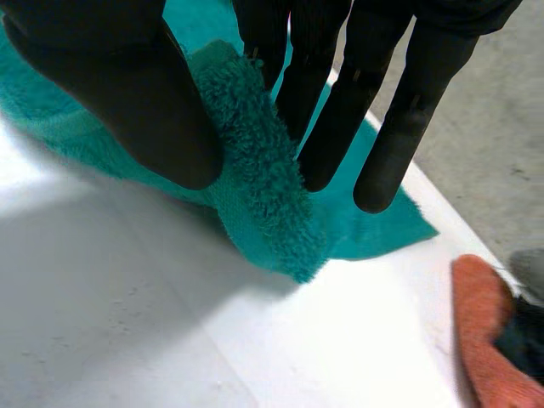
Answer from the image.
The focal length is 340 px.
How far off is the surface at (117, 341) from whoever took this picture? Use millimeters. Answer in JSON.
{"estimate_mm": 115}

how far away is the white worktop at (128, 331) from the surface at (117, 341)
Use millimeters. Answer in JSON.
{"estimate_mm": 5}

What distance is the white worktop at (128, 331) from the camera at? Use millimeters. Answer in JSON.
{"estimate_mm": 119}

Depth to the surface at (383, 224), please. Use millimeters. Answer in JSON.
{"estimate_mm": 315}

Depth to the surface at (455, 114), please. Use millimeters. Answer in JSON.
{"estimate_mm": 540}

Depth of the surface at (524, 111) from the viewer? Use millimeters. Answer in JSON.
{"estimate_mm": 497}

